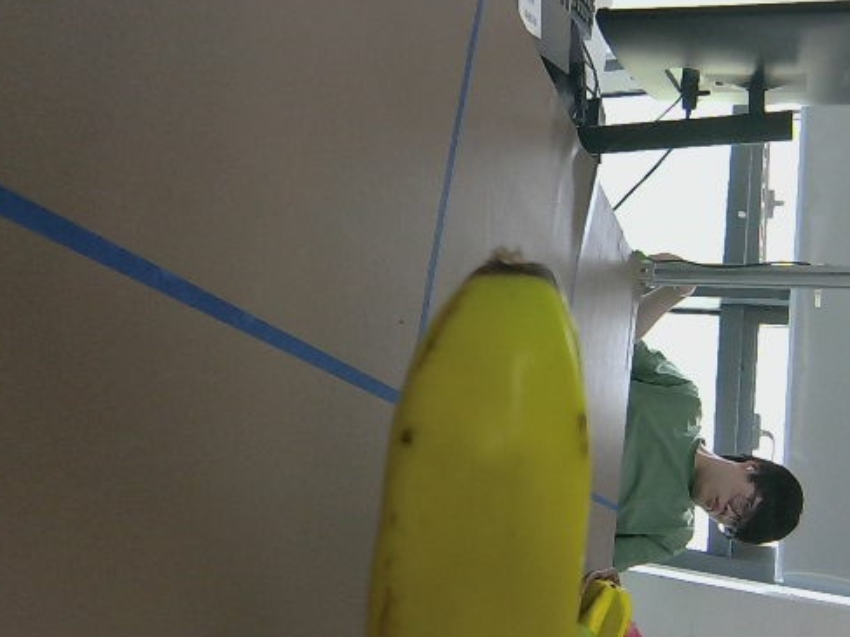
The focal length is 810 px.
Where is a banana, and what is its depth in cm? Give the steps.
Position in the image: (477, 564)
Edge pixels: (386, 477), (589, 494)
Span in pixels = sqrt((589 - 386)^2 + (494 - 477)^2) = 204 px
Actual span: about 3.3 cm
Depth = focal length * actual span / span in pixels = 810 * 3.3 / 204 = 13.1 cm
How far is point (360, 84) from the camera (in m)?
0.51
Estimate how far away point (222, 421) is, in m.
0.40
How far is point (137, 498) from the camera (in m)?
0.35
